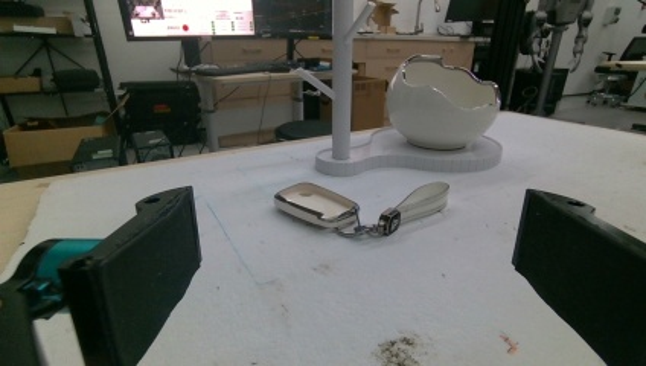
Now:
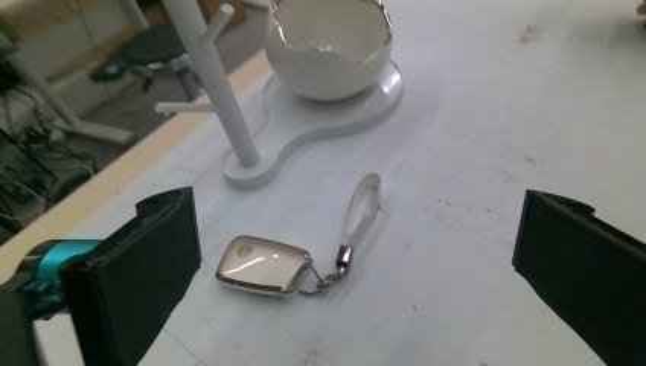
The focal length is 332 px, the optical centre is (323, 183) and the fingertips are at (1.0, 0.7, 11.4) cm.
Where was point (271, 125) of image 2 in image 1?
[370, 147]
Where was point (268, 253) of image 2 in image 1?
[324, 197]
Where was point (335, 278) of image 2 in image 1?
[373, 230]
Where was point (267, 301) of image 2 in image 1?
[305, 228]
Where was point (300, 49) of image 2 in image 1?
[416, 85]
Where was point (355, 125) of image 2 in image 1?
[442, 163]
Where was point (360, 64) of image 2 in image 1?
[463, 109]
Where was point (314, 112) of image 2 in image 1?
[410, 150]
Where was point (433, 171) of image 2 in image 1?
[507, 207]
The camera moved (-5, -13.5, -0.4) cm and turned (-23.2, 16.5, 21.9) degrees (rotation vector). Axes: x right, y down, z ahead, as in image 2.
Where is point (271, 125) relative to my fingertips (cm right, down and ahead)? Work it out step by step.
Same point in image 1: (370, 147)
Lens distortion: small
Corrected for the turn = (370, 147) rotated by (23.2, -16.5, -21.9) degrees = (226, -1)
Disparity in y = -1 - 125 = -126 px
Pixels from centre = -1 - 183 = -184 px
Depth = (focal length · move down - pixels from centre · move ahead) / disparity = (332 · (-13.5) - (-184) · (-0.4)) / (-126) = (-4482 - 73.6) / (-126) = -4555.6 / (-126) = 36.2 cm
Right of the camera = (x - centre x) · depth / focal length = (271 - 323) · 36.2 / 332 = -5.7 cm
Down from the camera = (y - centre y) · depth / focal length = (125 - 183) · 36.2 / 332 = -6.3 cm
Offset = (right, down, depth) - fingertips = (-5.7, -6.3, 36.2) - (1.0, 0.7, 11.4) = (-6.7, -7.0, 24.8) cm
Between the fingers? no
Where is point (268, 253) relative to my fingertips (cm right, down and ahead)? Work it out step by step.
Same point in image 1: (324, 197)
Lens distortion: small
Corrected for the turn = (324, 197) rotated by (23.2, -16.5, -21.9) degrees = (202, 76)
Disparity in y = 76 - 253 = -177 px
Pixels from centre = 76 - 183 = -107 px
Depth = (focal length · move down - pixels from centre · move ahead) / disparity = (332 · (-13.5) - (-107) · (-0.4)) / (-177) = (-4482 - 42.8) / (-177) = -4524.8 / (-177) = 25.6 cm
Right of the camera = (x - centre x) · depth / focal length = (268 - 323) · 25.6 / 332 = -4.2 cm
Down from the camera = (y - centre y) · depth / focal length = (253 - 183) · 25.6 / 332 = 5.4 cm
Offset = (right, down, depth) - fingertips = (-4.2, 5.4, 25.6) - (1.0, 0.7, 11.4) = (-5.2, 4.7, 14.2) cm
Between the fingers? no
